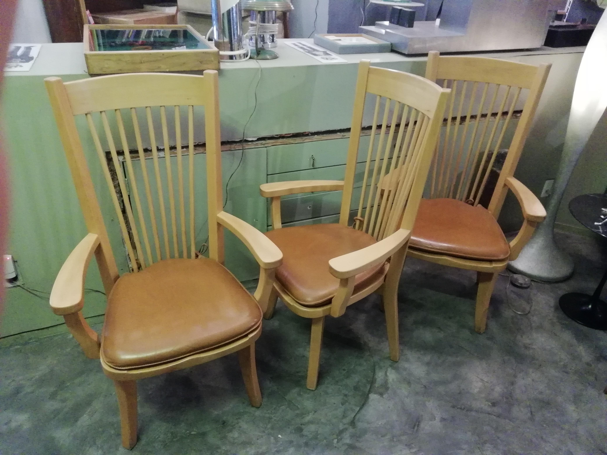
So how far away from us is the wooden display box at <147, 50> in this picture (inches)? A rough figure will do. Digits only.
71
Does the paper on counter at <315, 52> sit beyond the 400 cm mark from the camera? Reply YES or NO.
NO
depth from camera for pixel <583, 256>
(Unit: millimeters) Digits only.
2801
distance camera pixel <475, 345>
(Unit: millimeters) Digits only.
2219
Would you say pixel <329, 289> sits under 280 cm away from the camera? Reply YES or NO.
YES
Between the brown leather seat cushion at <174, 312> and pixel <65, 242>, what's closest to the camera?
brown leather seat cushion at <174, 312>
